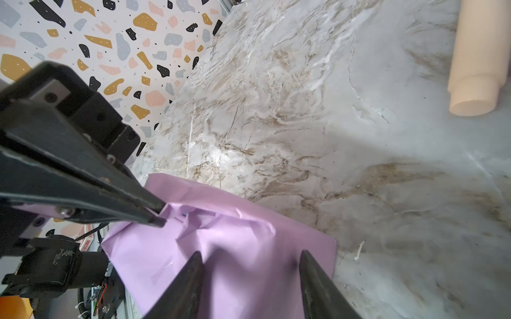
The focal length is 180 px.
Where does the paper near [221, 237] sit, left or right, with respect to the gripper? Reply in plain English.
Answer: In this image, the paper near [221, 237] sits on the gripper's left.
